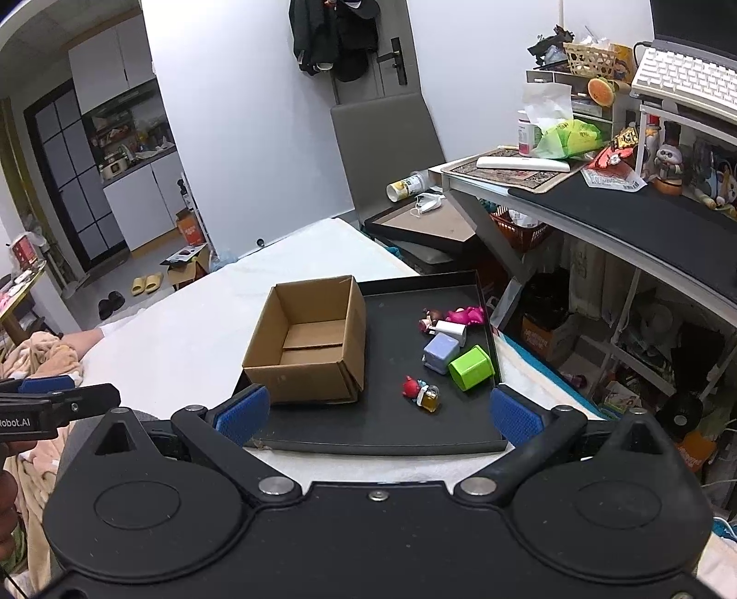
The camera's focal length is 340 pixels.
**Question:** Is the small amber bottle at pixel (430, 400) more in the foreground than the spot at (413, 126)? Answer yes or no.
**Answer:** Yes.

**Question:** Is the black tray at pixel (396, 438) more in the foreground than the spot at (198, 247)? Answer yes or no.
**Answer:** Yes.

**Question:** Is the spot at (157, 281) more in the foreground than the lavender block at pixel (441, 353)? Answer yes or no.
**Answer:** No.

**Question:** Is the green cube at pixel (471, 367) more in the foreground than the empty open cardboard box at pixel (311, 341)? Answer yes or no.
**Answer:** Yes.

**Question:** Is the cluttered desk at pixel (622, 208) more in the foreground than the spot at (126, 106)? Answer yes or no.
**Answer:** Yes.

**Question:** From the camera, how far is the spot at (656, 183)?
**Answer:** ~42.2 cm.

